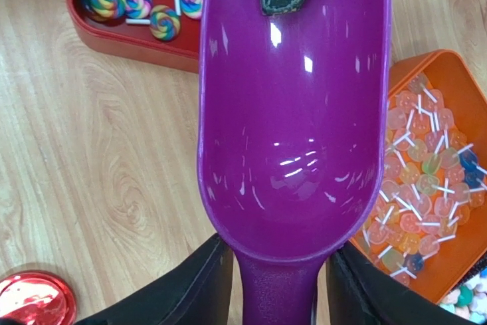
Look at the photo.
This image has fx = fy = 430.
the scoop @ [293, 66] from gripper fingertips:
6 centimetres
